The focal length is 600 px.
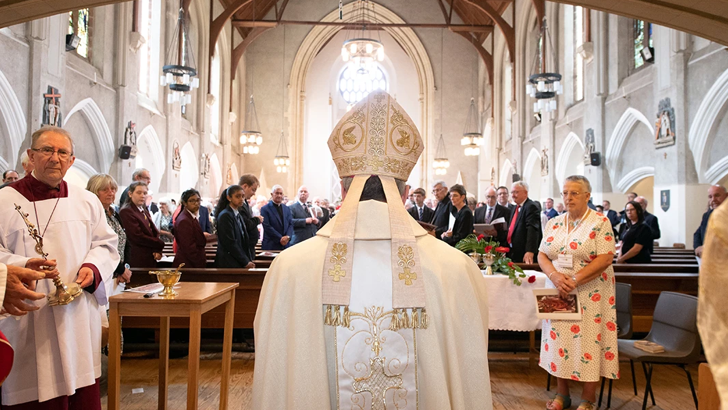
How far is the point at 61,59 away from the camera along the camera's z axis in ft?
30.1

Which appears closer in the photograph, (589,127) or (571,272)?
(571,272)

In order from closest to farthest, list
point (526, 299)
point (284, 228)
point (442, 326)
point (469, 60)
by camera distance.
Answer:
1. point (442, 326)
2. point (526, 299)
3. point (284, 228)
4. point (469, 60)

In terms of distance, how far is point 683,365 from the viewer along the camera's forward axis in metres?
3.58

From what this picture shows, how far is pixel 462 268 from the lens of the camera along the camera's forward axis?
74.5 inches

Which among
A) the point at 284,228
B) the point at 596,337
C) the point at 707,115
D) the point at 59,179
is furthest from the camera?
the point at 707,115

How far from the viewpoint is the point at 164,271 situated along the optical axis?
3186 millimetres

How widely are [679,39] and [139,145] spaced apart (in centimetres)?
1101

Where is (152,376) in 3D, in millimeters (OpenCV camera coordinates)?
(-1583, 1282, 4516)

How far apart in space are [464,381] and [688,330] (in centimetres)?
227

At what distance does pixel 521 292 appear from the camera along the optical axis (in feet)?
14.8

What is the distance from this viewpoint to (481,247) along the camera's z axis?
4674mm

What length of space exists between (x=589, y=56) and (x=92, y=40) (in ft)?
31.9

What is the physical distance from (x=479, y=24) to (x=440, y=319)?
64.3 feet

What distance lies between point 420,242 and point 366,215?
20cm

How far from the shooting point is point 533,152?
53.6 feet

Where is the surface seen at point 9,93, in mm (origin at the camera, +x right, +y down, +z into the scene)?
(-4672, -1471, 7970)

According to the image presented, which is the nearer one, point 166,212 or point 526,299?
point 526,299

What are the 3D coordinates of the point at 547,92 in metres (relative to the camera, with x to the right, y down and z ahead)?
(3.61, -2.21, 11.75)

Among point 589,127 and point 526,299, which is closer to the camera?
point 526,299

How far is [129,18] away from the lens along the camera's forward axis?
38.6 feet

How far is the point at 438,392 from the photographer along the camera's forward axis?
1.82 m

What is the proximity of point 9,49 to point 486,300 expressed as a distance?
26.9 feet
